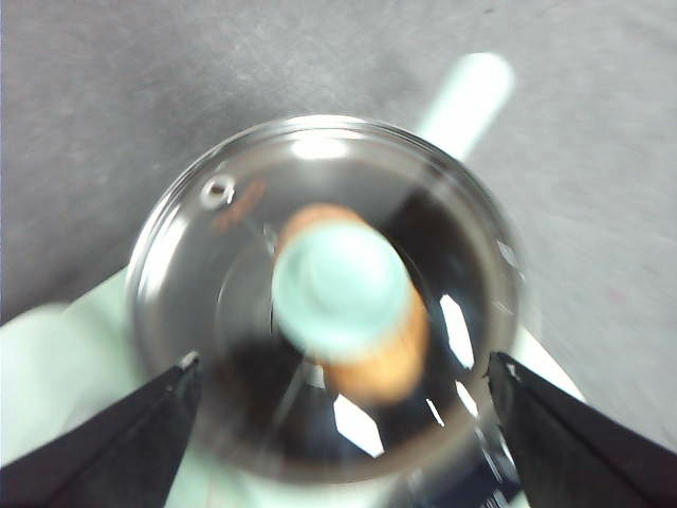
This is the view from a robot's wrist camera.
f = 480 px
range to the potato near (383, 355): 200 mm.
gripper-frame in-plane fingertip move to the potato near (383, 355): Right 14 mm, down 38 mm.
